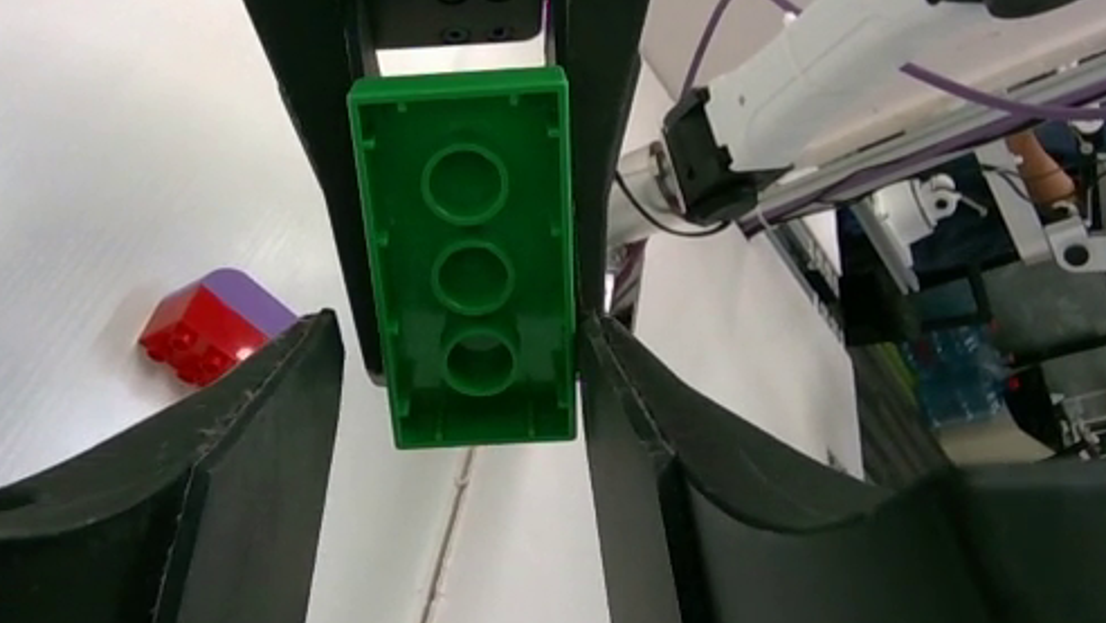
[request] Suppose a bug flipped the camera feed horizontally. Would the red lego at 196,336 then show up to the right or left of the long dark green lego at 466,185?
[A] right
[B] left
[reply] [A]
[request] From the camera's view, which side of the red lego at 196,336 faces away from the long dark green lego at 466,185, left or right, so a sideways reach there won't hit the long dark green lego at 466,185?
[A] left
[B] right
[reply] [A]
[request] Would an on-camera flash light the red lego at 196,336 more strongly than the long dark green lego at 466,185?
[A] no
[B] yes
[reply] [A]
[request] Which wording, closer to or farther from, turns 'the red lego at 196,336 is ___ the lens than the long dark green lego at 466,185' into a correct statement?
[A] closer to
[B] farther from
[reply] [B]
